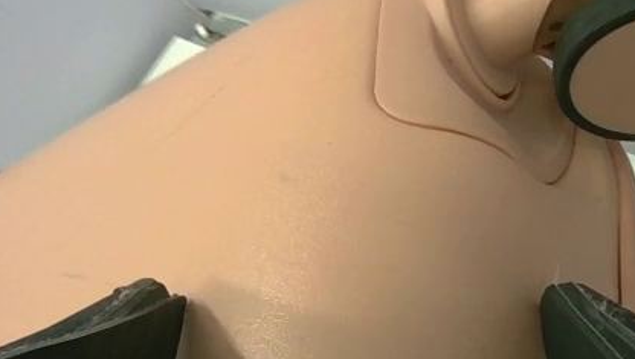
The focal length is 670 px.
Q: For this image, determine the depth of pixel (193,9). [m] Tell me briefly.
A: The distance between the lens and pixel (193,9) is 0.773 metres.
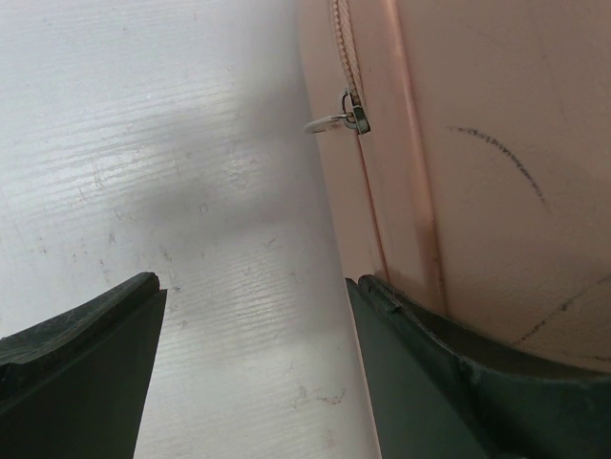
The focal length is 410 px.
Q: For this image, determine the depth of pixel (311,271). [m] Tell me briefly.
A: The distance between the lens and pixel (311,271) is 0.246 metres.
